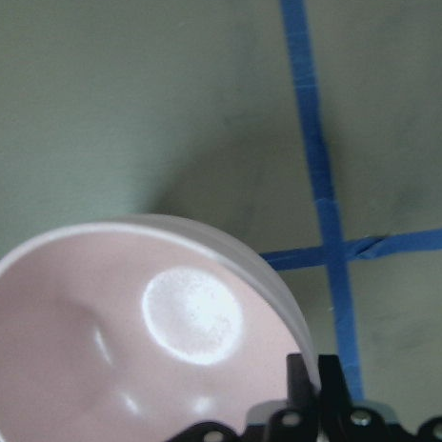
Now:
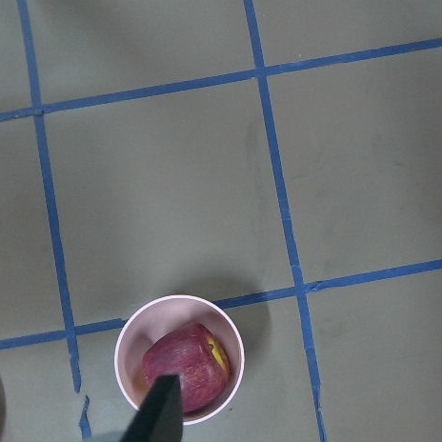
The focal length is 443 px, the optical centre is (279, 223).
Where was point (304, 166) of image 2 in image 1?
out of view
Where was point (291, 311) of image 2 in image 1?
[316, 294]
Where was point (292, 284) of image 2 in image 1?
[318, 241]
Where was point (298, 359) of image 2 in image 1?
hidden
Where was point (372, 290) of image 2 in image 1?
out of view
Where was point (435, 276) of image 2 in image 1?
out of view
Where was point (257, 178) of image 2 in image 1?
out of view
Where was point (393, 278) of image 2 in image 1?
out of view
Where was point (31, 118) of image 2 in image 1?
out of view
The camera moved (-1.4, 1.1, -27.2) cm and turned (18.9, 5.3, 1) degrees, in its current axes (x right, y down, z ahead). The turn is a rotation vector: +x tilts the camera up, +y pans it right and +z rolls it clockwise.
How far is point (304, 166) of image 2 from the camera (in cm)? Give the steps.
Same point in image 1: out of view, so can't triangulate
Depth by eye ≈ 47.1 cm
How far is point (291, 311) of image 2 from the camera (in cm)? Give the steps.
Same point in image 1: (316, 294)
Lens distortion: small
Without the rotation = (316, 294) rotated by (-18.9, -5.3, -1) degrees = (279, 458)
Parallax in y = 458 − 311 = 147 px
Pixels from centre = 458 − 223 = 235 px
Depth = (focal length × move down − pixels from centre × move ahead) / parallax = (443 × 1.1 − 235 × (-27.2)) / 147 = (487.3 − (-6392)) / 147 = 6879.3 / 147 = 46.8 cm
